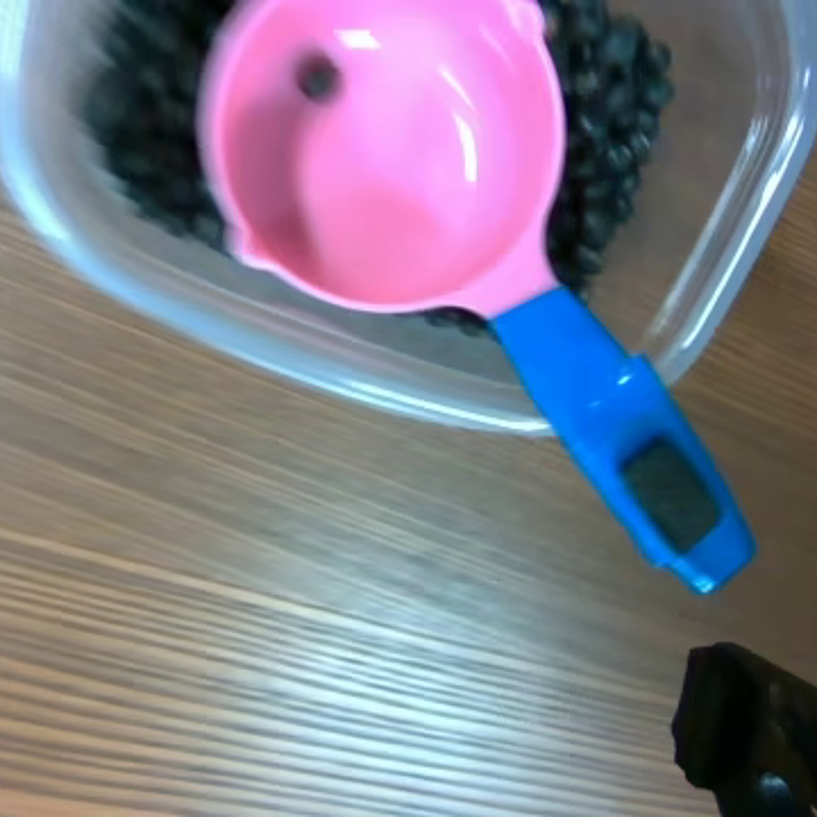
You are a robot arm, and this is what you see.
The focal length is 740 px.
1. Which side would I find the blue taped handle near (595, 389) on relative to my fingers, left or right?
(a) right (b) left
a
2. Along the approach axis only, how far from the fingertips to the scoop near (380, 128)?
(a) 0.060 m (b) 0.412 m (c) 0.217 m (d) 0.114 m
d
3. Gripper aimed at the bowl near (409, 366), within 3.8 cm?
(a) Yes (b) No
a
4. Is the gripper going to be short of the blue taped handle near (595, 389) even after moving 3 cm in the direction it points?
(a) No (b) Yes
b
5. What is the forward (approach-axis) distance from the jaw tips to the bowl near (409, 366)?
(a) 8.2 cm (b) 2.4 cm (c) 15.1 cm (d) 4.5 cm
a
